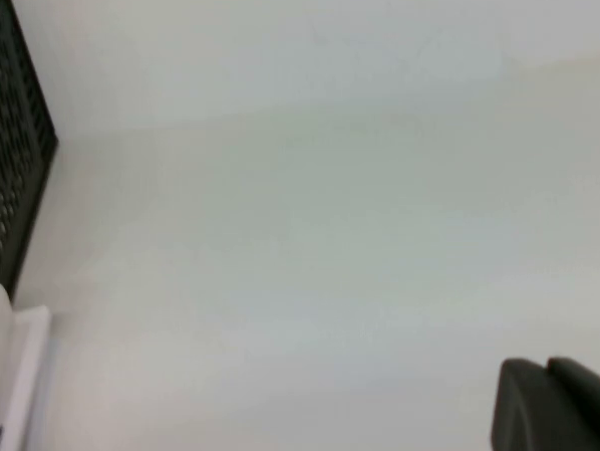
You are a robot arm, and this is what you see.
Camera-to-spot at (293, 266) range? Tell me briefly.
The spot at (293, 266) sits about 39.1 cm away.
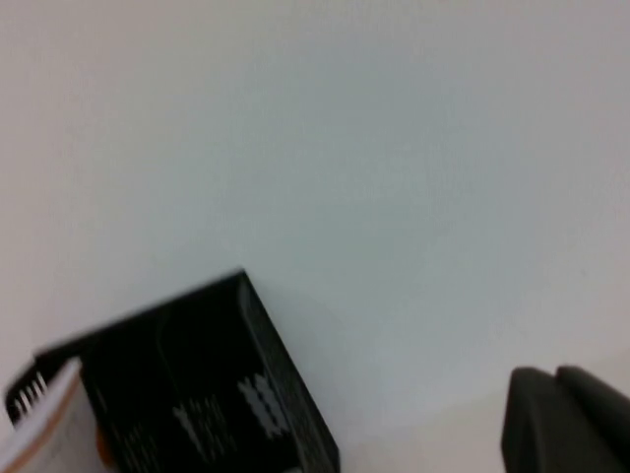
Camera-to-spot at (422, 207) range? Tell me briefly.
The spot at (422, 207) sits about 60.9 cm away.
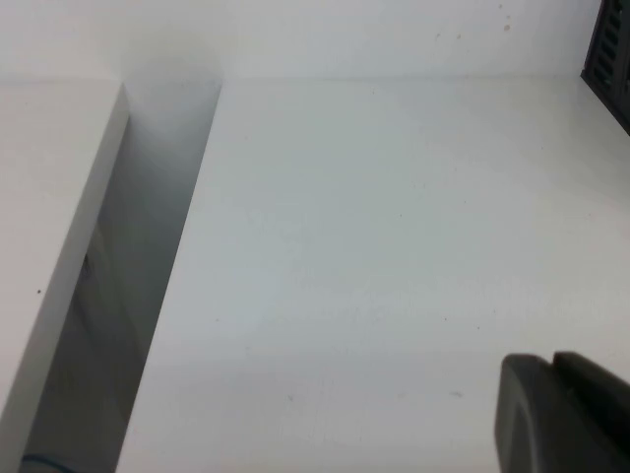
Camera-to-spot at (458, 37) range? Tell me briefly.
The spot at (458, 37) sits about 50.8 cm away.
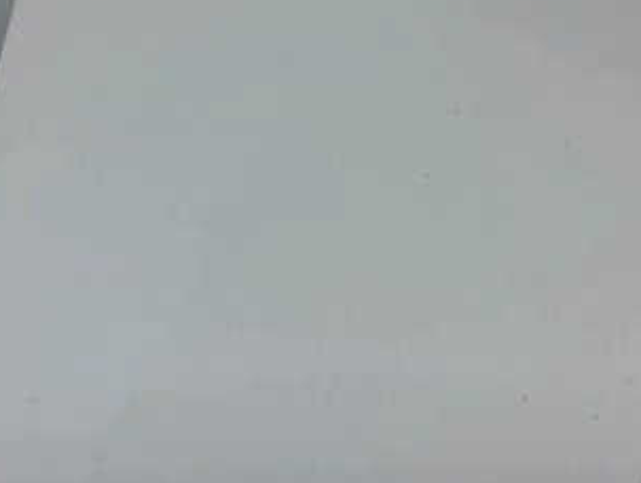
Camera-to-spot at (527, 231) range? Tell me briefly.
The spot at (527, 231) sits about 37.1 cm away.
